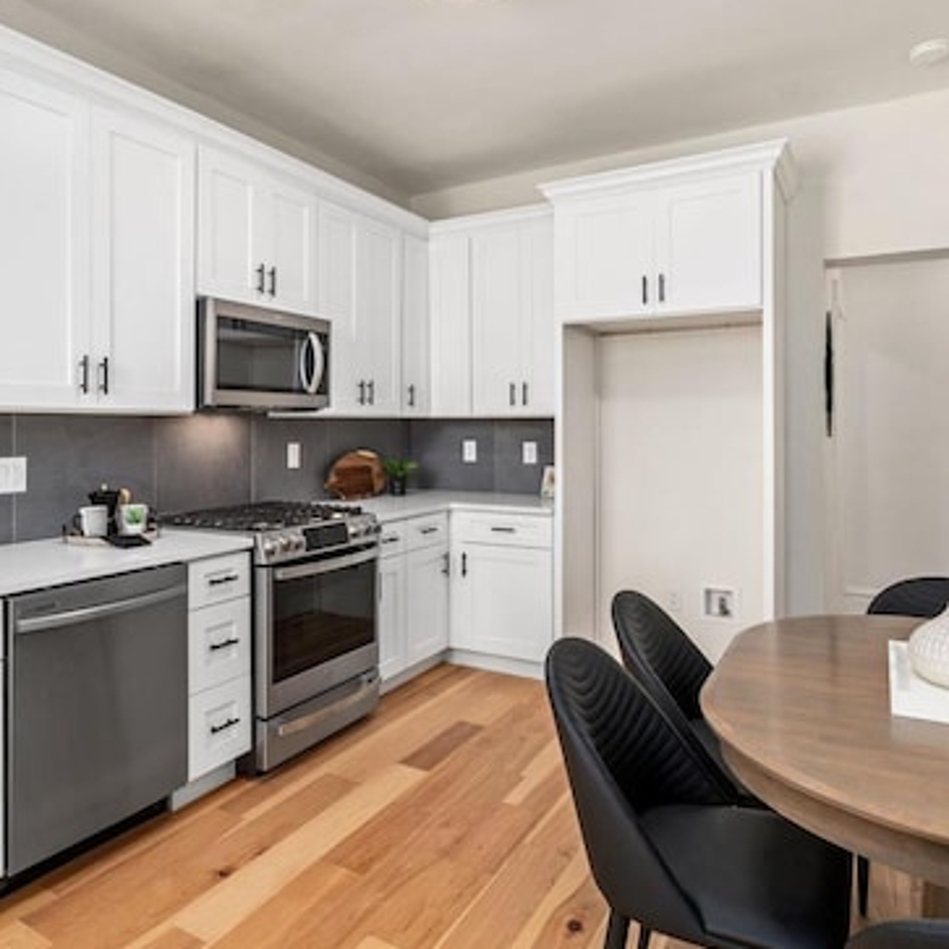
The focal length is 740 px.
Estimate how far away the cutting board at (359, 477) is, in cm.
414.1
